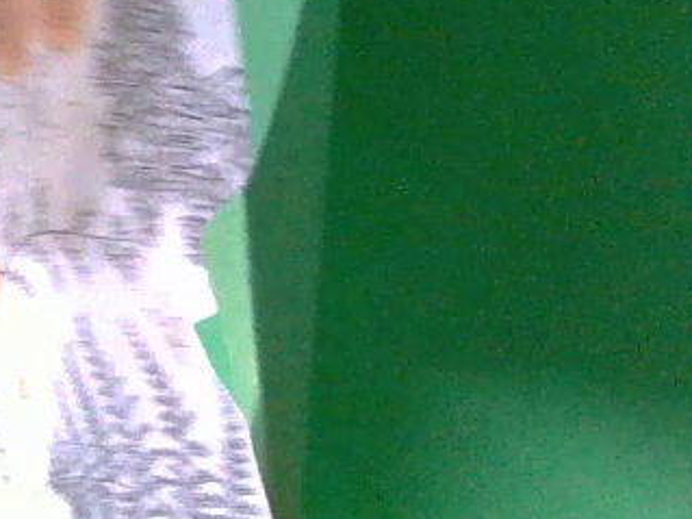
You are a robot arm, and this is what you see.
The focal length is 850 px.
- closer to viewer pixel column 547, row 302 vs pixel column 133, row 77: pixel column 547, row 302
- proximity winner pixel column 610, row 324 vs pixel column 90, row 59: pixel column 610, row 324
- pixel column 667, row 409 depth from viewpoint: 10.5 cm
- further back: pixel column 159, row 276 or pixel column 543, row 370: pixel column 159, row 276
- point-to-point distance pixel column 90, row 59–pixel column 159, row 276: 5.6 cm
